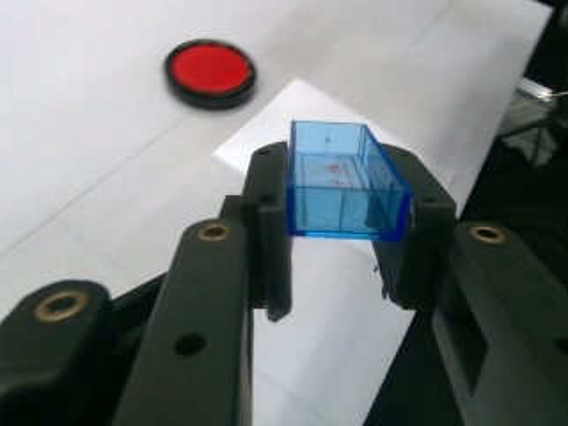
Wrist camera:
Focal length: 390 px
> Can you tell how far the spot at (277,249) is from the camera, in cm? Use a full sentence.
Along the camera's viewing axis, the spot at (277,249) is 8.7 cm out.
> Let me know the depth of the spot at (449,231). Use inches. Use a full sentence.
Relative to the camera, the spot at (449,231) sits at a depth of 3.4 in.
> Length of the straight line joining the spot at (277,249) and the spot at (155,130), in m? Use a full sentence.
From the spot at (277,249) to the spot at (155,130) it is 0.211 m.
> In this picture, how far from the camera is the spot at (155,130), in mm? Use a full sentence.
The spot at (155,130) sits 268 mm from the camera.
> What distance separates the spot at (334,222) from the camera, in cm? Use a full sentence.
In camera coordinates, the spot at (334,222) has a depth of 9.0 cm.
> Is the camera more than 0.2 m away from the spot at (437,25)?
Yes
